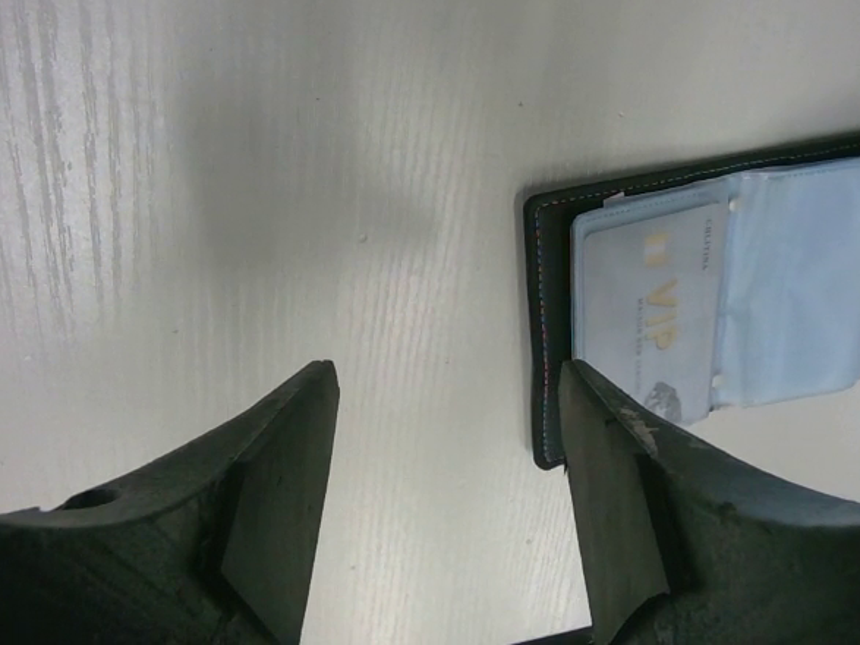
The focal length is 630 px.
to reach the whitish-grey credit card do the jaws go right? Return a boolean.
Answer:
true
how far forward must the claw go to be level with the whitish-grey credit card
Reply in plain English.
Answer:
5.8 centimeters from the fingertips.
